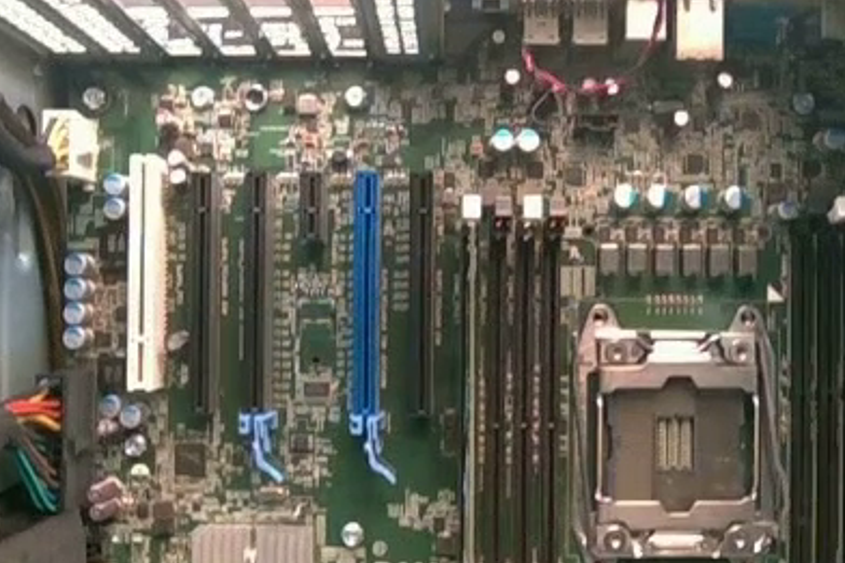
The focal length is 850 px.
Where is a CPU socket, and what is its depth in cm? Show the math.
Pixel: (671, 484)
Edge pixels: (674, 331), (674, 557)
Size in pixels = 557 − 331 = 226 px
Actual size ≈ 8.5 cm
Depth = focal length × actual size ÷ size in pixels = 850 × 8.5 ÷ 226 = 32.0 cm
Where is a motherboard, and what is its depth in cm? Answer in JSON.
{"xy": [460, 333], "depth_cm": 32.2}
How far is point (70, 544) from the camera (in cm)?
28.7
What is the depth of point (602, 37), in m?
0.310
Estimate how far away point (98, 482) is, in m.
0.321
